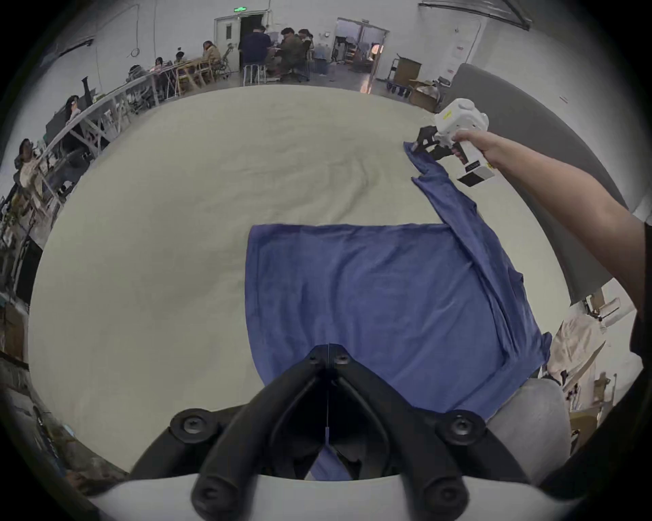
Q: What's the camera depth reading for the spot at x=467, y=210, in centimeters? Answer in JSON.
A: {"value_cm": 38.2}
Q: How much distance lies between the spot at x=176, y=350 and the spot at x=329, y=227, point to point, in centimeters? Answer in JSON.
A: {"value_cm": 27.1}
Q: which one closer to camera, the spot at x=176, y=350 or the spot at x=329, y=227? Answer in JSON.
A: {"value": "spot at x=176, y=350"}
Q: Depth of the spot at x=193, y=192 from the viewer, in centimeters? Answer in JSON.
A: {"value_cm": 28.4}
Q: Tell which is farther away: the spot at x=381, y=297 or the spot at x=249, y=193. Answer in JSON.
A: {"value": "spot at x=249, y=193"}
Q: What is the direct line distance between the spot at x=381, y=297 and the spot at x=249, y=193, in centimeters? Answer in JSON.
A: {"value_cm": 26.8}
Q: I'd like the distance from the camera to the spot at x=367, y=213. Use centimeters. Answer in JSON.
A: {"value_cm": 31.6}
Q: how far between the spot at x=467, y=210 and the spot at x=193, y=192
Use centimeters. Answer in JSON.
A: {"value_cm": 59.7}
